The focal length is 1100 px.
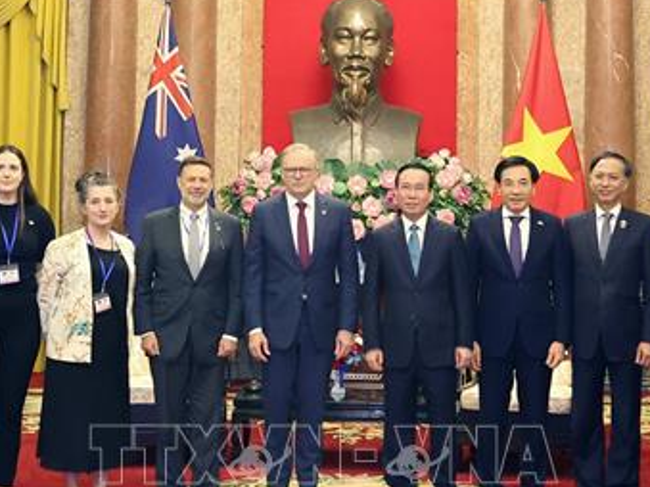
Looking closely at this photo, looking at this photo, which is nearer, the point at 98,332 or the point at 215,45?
the point at 98,332

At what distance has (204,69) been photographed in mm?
8097

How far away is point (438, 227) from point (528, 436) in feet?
3.07

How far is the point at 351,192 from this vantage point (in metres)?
5.52

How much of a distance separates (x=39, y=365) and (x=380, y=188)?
4037 mm

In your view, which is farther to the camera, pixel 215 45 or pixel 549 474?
pixel 215 45

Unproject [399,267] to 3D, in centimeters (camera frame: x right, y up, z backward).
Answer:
(28, -9, -415)

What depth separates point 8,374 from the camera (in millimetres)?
4208

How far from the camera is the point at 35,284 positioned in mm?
4247

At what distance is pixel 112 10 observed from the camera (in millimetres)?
8084

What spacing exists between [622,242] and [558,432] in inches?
49.1

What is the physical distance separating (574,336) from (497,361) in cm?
34

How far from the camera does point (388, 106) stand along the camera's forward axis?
7.77m

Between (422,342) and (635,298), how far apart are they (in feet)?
2.88

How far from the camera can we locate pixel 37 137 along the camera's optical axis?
8346 millimetres

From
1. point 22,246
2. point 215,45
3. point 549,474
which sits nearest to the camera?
point 22,246

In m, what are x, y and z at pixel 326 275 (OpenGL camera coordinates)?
(0.01, -0.12, -4.21)

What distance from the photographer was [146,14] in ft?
27.1

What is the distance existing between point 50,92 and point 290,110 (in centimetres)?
183

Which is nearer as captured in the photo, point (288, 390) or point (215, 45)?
point (288, 390)

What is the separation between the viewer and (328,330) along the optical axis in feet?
13.9

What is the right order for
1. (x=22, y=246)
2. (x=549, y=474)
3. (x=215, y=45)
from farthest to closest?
(x=215, y=45), (x=549, y=474), (x=22, y=246)

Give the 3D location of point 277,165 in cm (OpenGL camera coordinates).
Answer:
(-26, 43, -601)
